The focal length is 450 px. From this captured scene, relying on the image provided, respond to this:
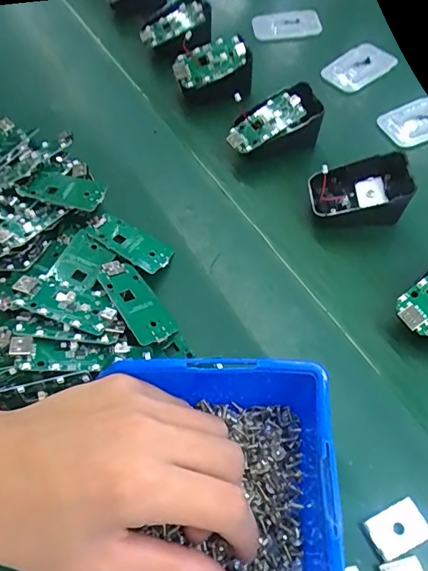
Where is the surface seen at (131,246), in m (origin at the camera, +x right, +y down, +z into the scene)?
(-0.057, -0.027, 0.316)

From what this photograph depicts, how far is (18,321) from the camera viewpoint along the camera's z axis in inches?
10.74

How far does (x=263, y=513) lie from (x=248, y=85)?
34.9 centimetres

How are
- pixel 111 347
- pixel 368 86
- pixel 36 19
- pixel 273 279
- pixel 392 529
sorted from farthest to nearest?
pixel 36 19
pixel 368 86
pixel 273 279
pixel 111 347
pixel 392 529

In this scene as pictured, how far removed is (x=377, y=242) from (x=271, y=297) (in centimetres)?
9.6

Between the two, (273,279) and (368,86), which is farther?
(368,86)

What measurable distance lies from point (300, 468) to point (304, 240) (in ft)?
0.545

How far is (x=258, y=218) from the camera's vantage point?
1.149 feet

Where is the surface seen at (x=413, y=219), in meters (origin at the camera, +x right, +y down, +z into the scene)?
(0.145, -0.048, 0.328)

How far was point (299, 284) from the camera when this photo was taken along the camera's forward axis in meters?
0.309

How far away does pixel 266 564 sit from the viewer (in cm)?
22.6

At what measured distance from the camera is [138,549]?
0.190 meters

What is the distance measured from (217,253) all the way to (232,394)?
110 millimetres

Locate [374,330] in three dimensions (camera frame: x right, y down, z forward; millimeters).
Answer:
(105, 29, 297)

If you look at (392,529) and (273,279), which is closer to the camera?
(392,529)

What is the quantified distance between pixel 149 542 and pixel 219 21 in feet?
1.500

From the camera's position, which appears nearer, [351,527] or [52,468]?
[52,468]

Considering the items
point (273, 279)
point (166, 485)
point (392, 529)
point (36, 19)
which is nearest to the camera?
point (166, 485)

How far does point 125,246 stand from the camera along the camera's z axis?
12.39 inches

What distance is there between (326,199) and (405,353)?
0.122 m

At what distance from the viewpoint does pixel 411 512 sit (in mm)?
228

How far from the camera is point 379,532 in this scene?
0.227 meters

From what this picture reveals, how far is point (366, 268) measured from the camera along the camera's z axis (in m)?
0.325
